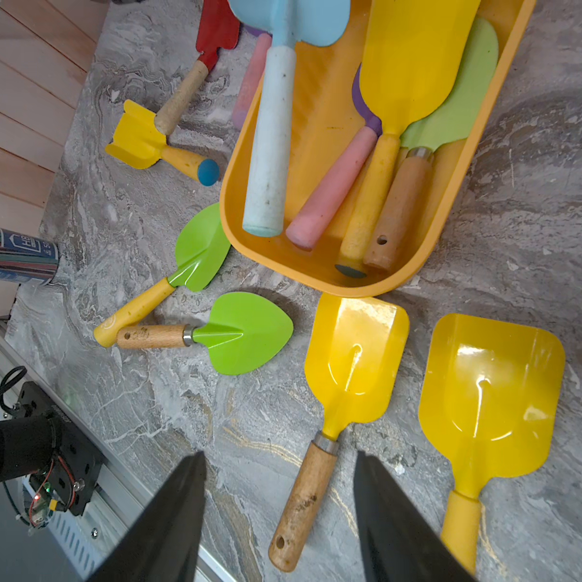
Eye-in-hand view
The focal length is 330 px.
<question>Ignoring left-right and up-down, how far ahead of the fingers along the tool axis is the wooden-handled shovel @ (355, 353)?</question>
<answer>13.9 centimeters.</answer>
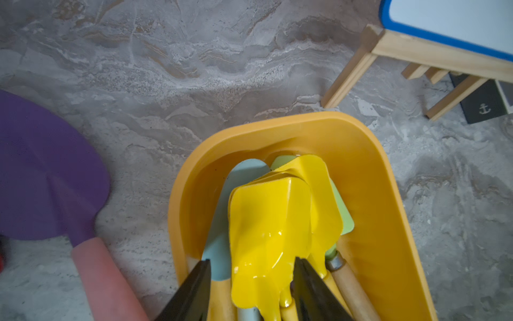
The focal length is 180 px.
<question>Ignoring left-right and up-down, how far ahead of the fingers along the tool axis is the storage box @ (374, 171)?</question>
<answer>6.8 centimeters.</answer>
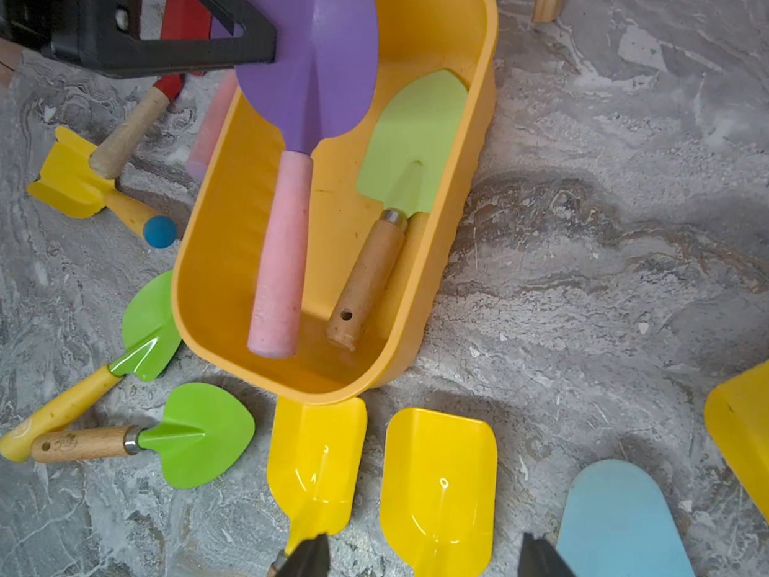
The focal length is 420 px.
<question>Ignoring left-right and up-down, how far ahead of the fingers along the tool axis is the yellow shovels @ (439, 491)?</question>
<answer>11.7 centimeters.</answer>
